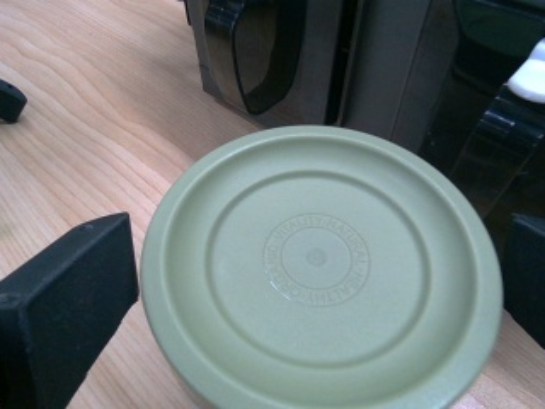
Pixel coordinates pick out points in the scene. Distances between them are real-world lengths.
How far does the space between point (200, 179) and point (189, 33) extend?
0.930 ft

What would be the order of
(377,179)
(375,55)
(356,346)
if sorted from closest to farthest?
1. (356,346)
2. (377,179)
3. (375,55)

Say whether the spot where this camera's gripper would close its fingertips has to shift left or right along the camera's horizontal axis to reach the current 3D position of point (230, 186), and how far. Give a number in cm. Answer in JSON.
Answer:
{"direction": "left", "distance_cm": 2.3}

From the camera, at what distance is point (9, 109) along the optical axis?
240 millimetres

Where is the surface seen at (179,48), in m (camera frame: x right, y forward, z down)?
(-0.078, 0.313, -0.131)

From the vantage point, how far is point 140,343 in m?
0.157

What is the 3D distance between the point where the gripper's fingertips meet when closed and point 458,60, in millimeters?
73

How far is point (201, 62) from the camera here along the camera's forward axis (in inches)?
9.45

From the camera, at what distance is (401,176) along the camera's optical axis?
0.096 meters

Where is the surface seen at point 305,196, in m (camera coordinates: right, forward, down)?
(0.009, 0.098, -0.002)

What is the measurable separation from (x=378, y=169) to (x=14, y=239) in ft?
0.614

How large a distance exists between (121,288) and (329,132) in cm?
6.6

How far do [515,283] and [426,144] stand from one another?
77 millimetres

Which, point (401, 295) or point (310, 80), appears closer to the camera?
point (401, 295)

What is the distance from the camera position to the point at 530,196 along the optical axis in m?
0.129

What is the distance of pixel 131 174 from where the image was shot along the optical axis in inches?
8.65

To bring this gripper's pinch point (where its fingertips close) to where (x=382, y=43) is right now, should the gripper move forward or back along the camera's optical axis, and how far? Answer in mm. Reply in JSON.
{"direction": "forward", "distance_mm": 28}

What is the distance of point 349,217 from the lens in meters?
0.094

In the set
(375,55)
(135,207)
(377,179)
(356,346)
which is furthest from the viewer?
(135,207)

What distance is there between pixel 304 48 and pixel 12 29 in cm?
31.4

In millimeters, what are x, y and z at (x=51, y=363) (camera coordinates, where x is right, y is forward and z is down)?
(-37, 62, 26)

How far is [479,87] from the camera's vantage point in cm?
11.8

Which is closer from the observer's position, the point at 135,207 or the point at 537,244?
the point at 537,244

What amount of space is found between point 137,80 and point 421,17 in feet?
0.732

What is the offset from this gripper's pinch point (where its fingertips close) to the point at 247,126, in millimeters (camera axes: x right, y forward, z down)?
(-28, 133, -58)

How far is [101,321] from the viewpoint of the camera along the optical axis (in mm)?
75
